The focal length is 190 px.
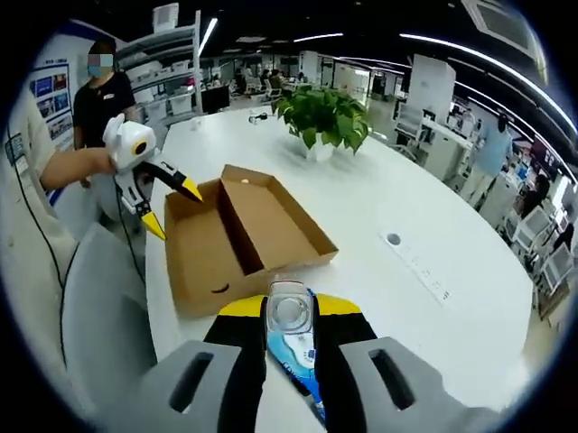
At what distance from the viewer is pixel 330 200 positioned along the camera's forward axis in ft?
1.811

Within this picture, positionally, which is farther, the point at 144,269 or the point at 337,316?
the point at 144,269

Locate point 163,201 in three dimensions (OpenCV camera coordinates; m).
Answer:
(-0.414, -0.039, 0.521)

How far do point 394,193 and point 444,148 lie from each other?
252.8 cm

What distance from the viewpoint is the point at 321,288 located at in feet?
1.142

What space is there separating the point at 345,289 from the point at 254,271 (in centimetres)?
18.1

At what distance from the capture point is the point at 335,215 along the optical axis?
50.4 cm

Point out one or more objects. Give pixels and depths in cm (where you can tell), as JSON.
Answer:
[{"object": "shoe box", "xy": [239, 240]}, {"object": "long white table", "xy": [424, 207], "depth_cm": 55.0}]

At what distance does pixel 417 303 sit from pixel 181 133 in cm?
143.6

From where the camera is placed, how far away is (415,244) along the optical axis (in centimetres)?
43.0

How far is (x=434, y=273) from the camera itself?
35.9cm

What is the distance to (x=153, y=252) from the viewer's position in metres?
0.378

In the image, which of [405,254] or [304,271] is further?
[405,254]

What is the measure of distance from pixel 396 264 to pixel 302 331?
0.387m

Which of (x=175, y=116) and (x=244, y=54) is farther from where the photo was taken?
(x=244, y=54)

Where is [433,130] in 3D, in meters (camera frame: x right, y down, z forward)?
(2.298, -1.339, 2.201)

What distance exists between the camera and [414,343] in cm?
24.4

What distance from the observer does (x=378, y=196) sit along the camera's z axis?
0.582 metres
